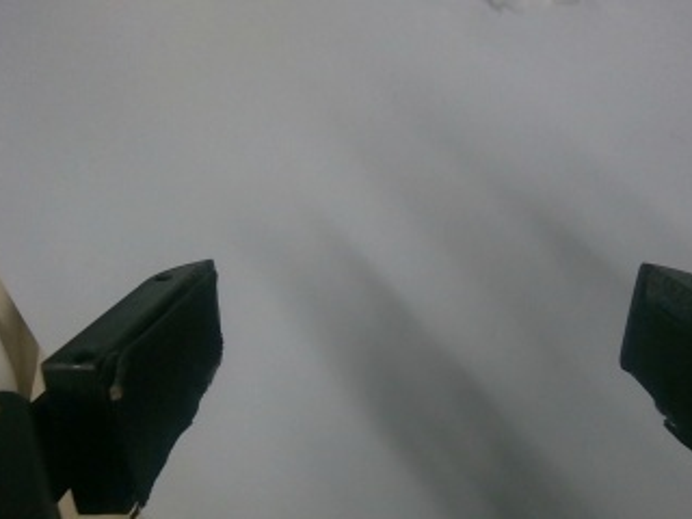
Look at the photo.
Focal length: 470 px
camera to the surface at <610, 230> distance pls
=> Around 17.7 cm.
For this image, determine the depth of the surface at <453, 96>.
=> Around 20.6 cm.
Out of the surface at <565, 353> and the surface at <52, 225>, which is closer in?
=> The surface at <565, 353>.
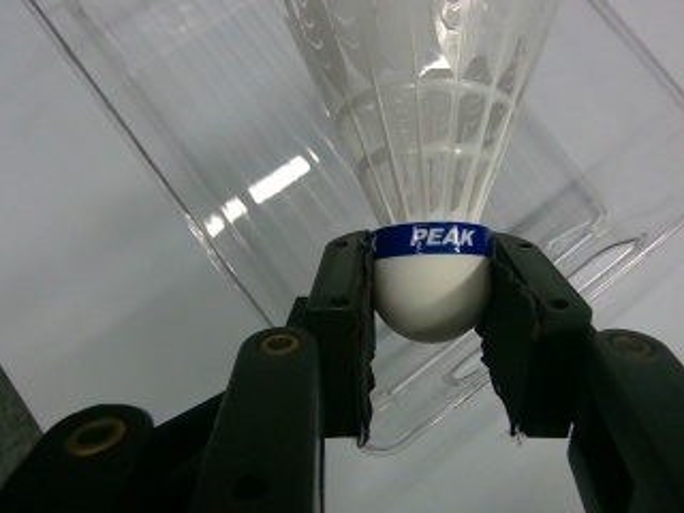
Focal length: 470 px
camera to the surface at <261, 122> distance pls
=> Around 22.7 cm.
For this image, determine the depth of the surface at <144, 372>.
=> Around 21.1 cm.
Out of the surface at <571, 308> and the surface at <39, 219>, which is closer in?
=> The surface at <571, 308>.
